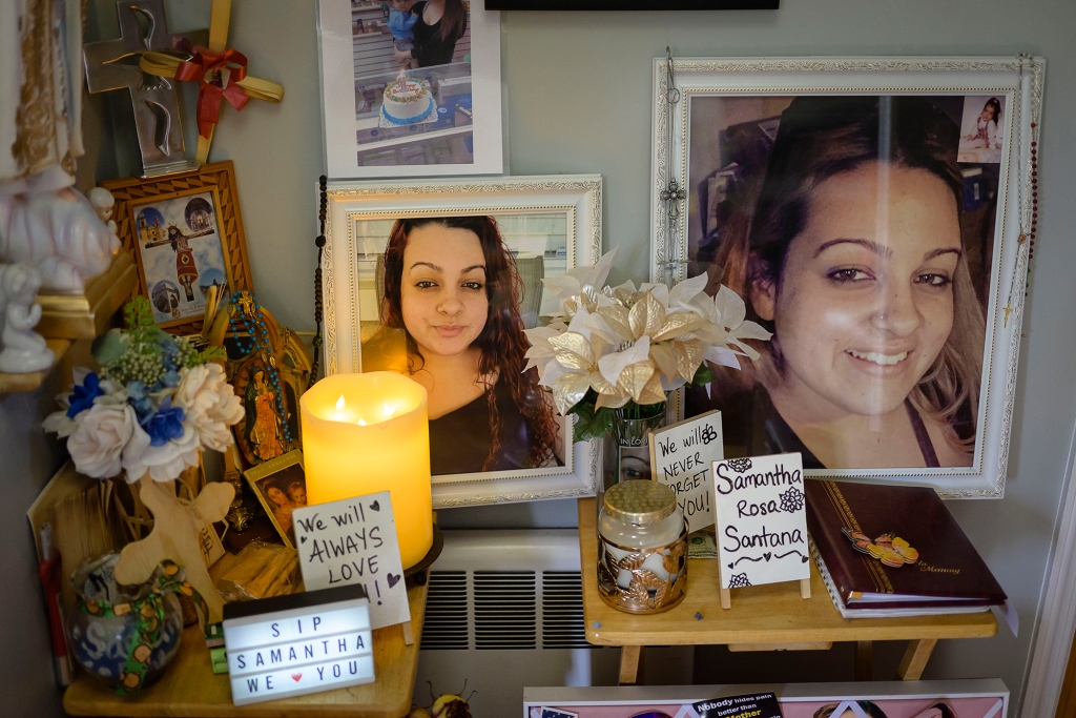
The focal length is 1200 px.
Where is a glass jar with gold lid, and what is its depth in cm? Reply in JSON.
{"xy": [641, 548], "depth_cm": 132.5}
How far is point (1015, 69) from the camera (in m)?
1.460
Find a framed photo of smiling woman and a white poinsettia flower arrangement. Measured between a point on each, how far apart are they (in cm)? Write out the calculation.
Framed photo of smiling woman: pixel (857, 254), depth ≈ 150.2 cm
White poinsettia flower arrangement: pixel (633, 343), depth ≈ 134.2 cm
Difference across the image ≈ 31.4 cm
Depth difference = 150.2 - 134.2 = 16.0 cm
Distance = √(difference across the image² + depth difference²) = √(31.4² + 16.0²) = 35.2 cm
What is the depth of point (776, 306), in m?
1.520
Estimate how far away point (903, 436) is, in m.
1.573
